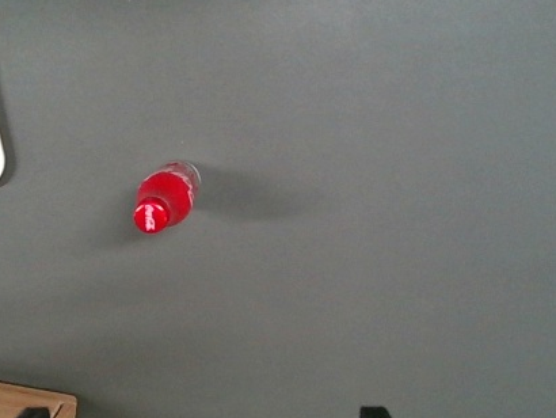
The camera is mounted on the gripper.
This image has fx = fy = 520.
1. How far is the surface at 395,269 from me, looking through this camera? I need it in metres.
0.625
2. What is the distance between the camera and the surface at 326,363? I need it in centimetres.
63.9
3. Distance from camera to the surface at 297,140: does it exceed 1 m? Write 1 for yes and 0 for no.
0
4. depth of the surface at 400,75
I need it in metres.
0.583
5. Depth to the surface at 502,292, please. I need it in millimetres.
644
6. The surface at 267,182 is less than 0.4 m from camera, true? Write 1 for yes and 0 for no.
0
